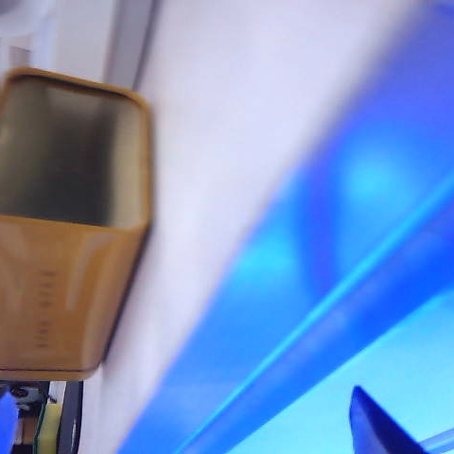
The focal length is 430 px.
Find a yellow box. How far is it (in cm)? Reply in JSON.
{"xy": [54, 221], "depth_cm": 14.0}
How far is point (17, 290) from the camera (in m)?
0.17
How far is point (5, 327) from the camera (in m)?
0.18
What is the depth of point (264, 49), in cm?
7.8
